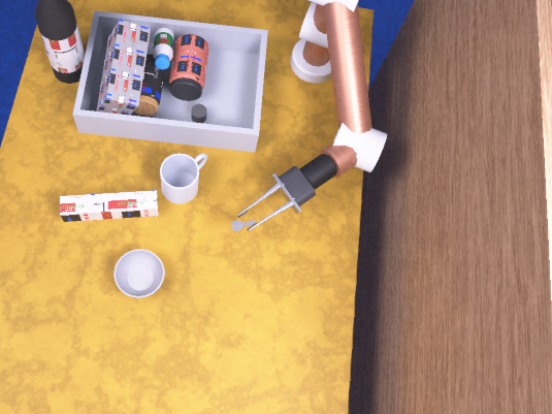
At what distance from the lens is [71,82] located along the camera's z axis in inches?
52.39

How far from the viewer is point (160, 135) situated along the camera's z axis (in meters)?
1.287

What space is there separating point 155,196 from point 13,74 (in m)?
1.249

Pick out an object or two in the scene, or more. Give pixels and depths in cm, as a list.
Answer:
- box [124, 68]: 119.5 cm
- bowl [139, 274]: 119.2 cm
- bottle [163, 48]: 127.8 cm

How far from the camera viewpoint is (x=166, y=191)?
122.8 centimetres

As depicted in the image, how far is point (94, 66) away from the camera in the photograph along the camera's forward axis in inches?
52.14

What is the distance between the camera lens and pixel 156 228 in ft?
4.057

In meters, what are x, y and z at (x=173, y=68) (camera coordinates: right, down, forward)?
(-0.217, -0.294, 1.309)

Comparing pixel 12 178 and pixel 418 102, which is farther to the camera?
pixel 418 102

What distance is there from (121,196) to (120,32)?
322mm

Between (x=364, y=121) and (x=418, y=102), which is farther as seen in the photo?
(x=418, y=102)

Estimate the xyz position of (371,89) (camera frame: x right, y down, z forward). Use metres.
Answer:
(0.268, -0.332, 1.802)

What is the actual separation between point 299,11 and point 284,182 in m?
0.519

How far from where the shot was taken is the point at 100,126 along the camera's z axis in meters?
1.264

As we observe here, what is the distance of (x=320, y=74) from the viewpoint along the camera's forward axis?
1390 millimetres

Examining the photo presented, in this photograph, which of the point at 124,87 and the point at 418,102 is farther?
the point at 418,102

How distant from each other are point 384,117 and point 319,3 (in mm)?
497

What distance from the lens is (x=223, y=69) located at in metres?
1.397
